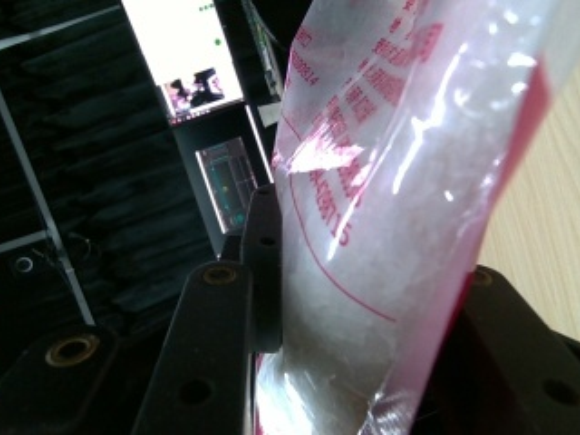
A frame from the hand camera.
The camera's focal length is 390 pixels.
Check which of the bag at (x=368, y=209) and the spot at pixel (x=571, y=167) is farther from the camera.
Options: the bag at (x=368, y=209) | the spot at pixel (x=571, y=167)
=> the spot at pixel (x=571, y=167)
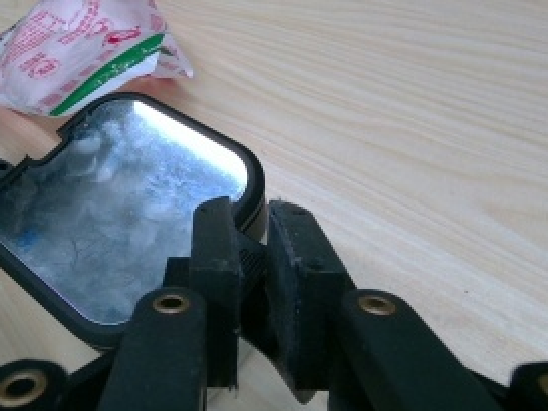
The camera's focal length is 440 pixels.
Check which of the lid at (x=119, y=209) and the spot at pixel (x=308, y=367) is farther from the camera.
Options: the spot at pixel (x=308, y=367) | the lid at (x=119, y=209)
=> the lid at (x=119, y=209)
